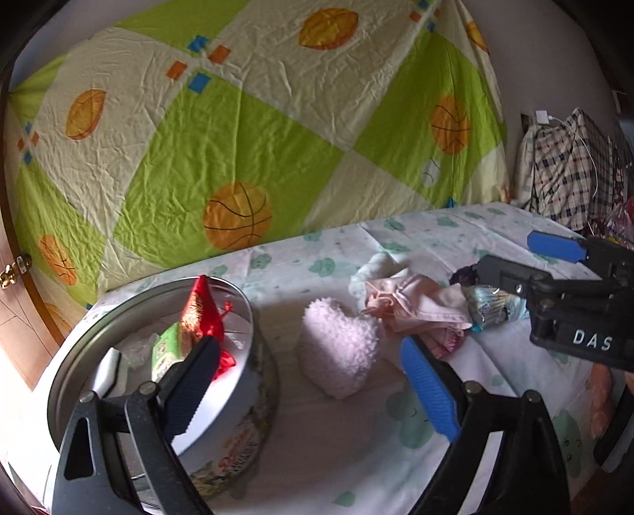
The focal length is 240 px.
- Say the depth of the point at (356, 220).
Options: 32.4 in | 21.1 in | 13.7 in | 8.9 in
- 21.1 in
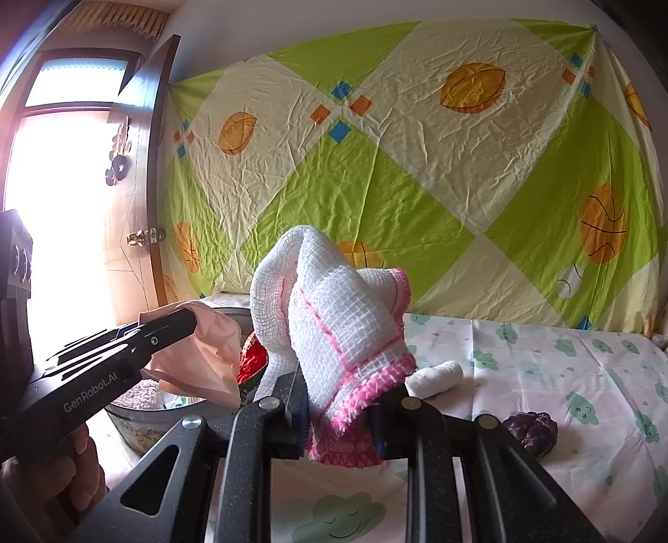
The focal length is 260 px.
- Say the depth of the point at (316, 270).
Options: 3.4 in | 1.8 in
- 3.4 in
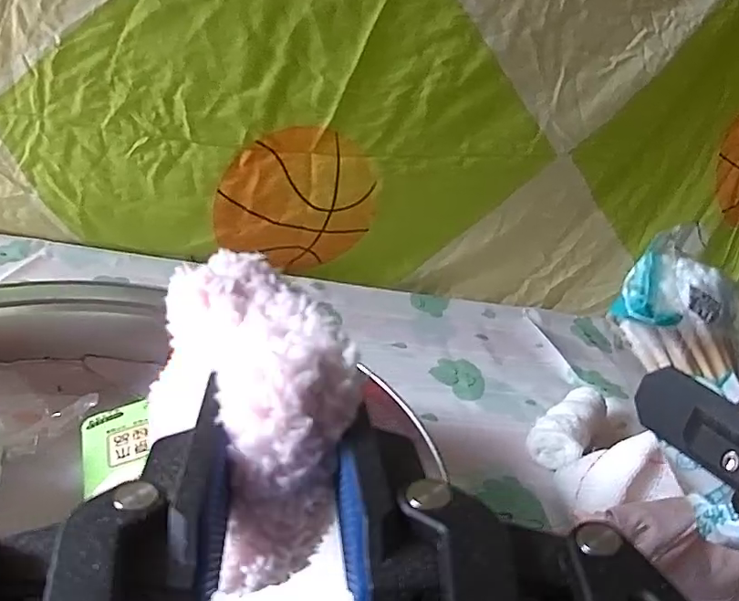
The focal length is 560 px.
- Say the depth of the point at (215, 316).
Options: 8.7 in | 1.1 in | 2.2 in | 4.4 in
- 4.4 in
